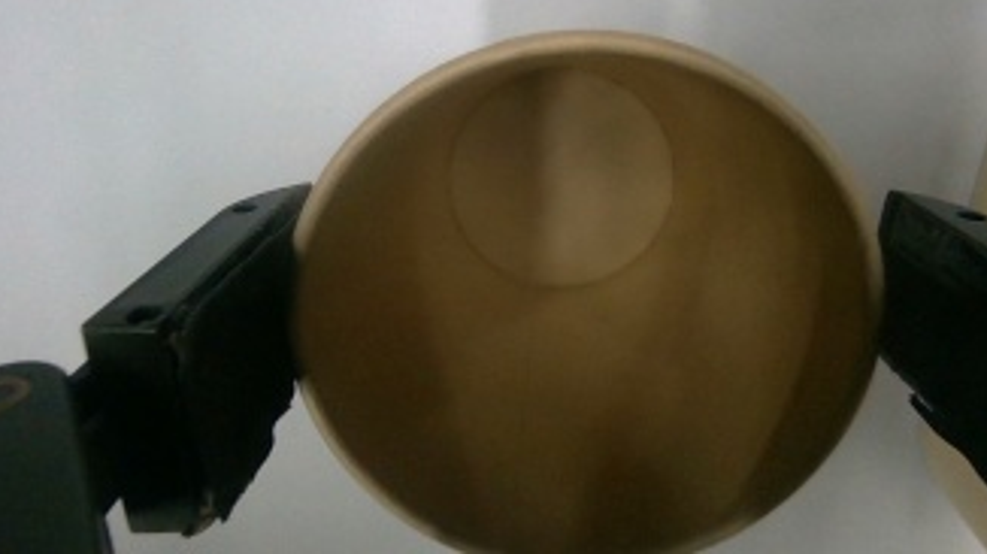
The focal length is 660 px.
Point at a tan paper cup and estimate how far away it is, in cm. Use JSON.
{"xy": [585, 316], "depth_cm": 13.7}
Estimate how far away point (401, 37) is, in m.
0.15
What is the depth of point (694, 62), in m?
0.06
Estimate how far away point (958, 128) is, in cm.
15.5
